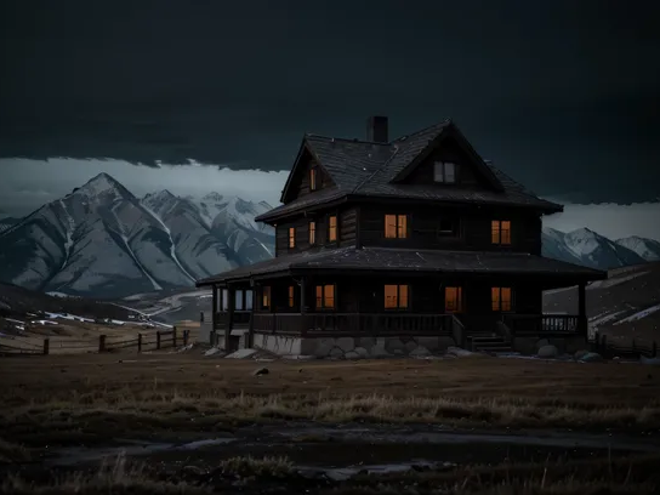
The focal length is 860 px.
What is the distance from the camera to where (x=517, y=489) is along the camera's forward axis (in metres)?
10.8

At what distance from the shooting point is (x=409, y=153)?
4738 cm

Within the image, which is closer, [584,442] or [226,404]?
[584,442]

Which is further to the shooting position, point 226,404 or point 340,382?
point 340,382

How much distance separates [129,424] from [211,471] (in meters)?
5.04

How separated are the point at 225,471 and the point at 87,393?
10.8 metres

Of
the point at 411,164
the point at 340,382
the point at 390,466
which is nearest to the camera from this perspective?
the point at 390,466

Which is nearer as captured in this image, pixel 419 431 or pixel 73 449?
pixel 73 449

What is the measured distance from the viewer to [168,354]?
4619cm

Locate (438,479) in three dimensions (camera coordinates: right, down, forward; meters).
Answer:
(1.48, 3.18, 11.83)

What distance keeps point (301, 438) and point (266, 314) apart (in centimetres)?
2845

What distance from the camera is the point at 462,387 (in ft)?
80.6

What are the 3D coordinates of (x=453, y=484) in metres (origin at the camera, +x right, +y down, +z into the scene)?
(1.64, 3.15, 11.50)

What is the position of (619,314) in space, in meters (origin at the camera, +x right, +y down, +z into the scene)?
(26.26, 6.12, 78.98)

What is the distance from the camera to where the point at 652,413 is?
61.6 ft

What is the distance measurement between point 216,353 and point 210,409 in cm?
2699

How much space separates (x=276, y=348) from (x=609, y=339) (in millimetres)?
31220

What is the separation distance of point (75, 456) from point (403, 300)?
31.6 m

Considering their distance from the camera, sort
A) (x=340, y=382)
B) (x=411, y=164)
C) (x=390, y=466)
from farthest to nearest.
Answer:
(x=411, y=164)
(x=340, y=382)
(x=390, y=466)

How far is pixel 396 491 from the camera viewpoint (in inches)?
428

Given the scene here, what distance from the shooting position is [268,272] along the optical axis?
41061 millimetres

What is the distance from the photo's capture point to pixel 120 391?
22501 millimetres

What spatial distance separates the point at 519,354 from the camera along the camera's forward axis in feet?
136
